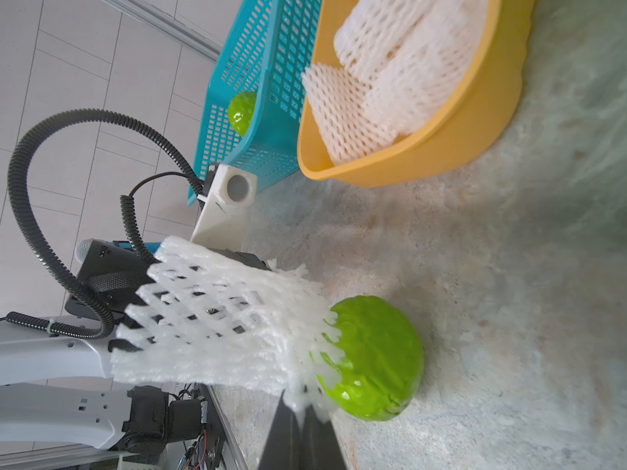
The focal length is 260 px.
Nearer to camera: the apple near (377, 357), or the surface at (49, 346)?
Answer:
The apple near (377, 357).
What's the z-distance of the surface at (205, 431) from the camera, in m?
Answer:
0.452 m.
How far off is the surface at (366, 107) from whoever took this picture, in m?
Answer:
0.224 m.
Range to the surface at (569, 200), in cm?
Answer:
14.3 cm.
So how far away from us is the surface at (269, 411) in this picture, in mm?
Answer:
325 mm.
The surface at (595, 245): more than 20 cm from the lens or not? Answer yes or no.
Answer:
No.
